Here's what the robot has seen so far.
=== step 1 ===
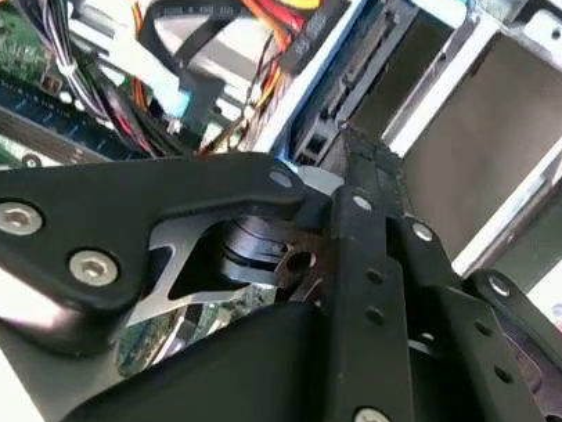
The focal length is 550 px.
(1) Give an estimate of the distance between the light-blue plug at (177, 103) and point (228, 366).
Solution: 90 millimetres
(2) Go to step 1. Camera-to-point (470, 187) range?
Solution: 250 millimetres
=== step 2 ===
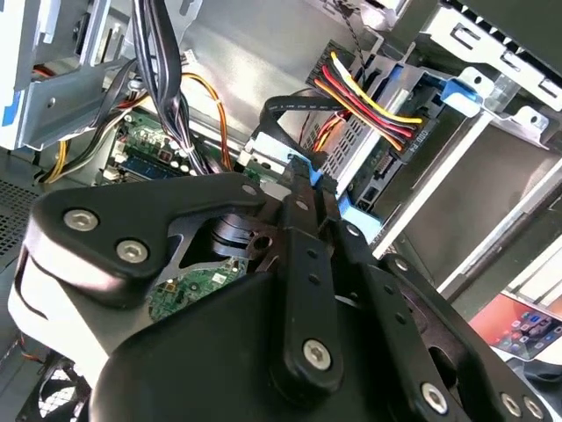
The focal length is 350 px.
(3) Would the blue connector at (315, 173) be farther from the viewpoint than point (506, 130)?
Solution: no
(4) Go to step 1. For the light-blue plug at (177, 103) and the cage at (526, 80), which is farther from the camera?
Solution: the cage
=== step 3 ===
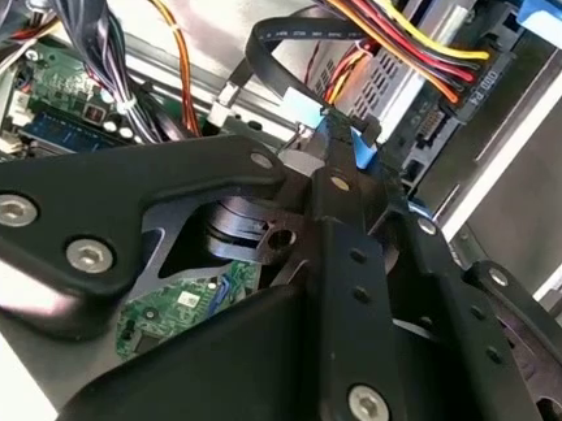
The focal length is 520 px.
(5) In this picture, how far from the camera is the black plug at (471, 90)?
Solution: 146 millimetres
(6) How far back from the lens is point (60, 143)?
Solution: 281 millimetres
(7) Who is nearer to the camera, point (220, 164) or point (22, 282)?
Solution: point (22, 282)
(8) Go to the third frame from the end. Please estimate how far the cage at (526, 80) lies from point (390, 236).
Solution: 157 millimetres
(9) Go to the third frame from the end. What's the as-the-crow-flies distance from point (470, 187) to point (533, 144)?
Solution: 43 millimetres
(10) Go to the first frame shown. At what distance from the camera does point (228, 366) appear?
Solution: 71 millimetres
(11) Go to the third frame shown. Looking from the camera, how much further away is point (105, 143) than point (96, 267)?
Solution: 223 millimetres
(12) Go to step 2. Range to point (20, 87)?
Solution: 132 millimetres
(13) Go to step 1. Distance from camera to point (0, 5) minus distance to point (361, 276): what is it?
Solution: 210 millimetres
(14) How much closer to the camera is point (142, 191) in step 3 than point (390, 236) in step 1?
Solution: 36 millimetres
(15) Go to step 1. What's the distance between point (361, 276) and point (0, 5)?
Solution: 292 millimetres
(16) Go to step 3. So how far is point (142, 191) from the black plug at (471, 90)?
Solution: 103 millimetres
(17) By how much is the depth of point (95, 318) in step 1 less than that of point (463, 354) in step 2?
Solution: 21 millimetres
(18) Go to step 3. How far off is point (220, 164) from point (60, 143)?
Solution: 208 millimetres
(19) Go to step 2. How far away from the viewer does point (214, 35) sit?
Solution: 280 millimetres
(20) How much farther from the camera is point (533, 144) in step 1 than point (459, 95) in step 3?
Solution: 61 millimetres
